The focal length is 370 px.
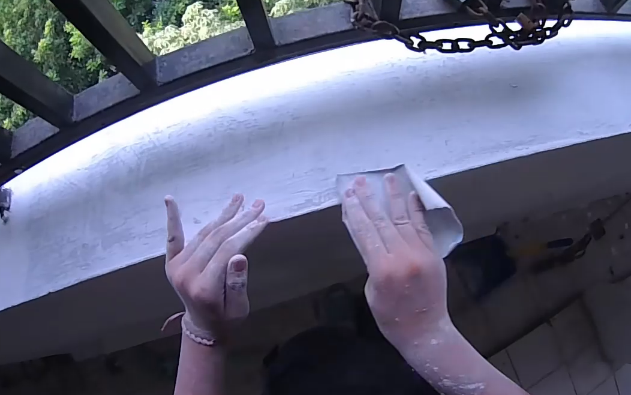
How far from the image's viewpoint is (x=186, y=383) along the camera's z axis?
34.9cm

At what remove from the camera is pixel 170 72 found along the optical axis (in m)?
0.32

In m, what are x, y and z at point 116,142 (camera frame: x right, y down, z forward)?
(-0.258, -0.070, 0.422)

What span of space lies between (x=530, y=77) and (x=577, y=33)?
0.14 meters

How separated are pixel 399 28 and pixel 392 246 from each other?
20.5 centimetres

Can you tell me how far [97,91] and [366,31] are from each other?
277 mm

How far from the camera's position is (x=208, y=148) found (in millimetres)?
403

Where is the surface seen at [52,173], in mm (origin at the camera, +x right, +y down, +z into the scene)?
(-376, -35, 426)

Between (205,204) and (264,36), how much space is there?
184 mm

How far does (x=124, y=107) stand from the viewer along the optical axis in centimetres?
33.7

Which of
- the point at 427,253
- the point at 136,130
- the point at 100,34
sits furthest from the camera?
the point at 136,130

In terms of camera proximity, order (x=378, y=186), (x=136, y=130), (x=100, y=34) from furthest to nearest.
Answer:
1. (x=136, y=130)
2. (x=378, y=186)
3. (x=100, y=34)

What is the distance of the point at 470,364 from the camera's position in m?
0.31

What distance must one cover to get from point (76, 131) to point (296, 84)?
257mm

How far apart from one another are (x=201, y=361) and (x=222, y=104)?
28.6 centimetres

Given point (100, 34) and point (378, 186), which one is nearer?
point (100, 34)

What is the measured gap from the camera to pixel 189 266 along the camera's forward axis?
310mm

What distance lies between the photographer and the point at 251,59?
0.32 m

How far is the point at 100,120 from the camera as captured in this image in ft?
1.11

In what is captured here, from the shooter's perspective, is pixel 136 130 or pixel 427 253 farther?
pixel 136 130

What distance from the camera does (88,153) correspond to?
1.393ft

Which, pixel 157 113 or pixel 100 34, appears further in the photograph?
pixel 157 113

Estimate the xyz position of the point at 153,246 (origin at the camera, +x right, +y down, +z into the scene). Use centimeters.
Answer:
(-18.1, 5.2, 37.8)
